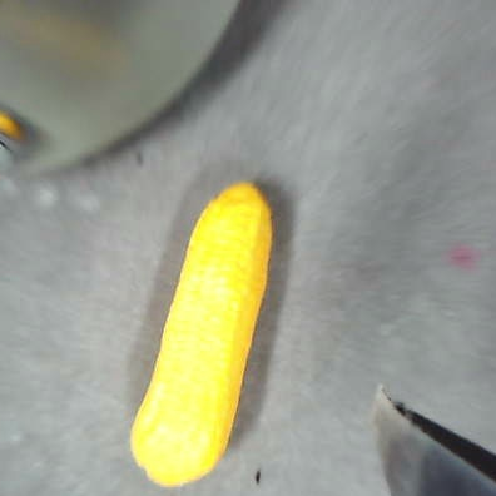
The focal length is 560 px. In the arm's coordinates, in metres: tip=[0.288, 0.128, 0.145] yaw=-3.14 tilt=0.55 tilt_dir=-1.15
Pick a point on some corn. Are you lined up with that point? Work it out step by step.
Corn: at (206, 332)
Where the gripper would land: (258, 391)
Offset right in the picture: about -0.019 m
Offset up in the picture: about 0.025 m
Picture right, in the arm's axes = (cos(yaw), sin(yaw)) = (cos(-3.14), sin(-3.14)) = (-1.000, -0.002)
Picture up, in the arm's axes = (-sin(yaw), cos(yaw)) = (0.002, -1.000)
Move = offset right * picture right + offset up * picture up = -0.019 * (-1.000, -0.002) + 0.025 * (0.002, -1.000) = (0.019, -0.025) m
Target = tip + move = (0.288, 0.128) + (0.019, -0.025) = (0.307, 0.103) m
Length of the move = sqrt(0.019^2 + (-0.025)^2) = 0.031 m
Lined up (within 0.02 m)? 0.031 >= 0.02, so no
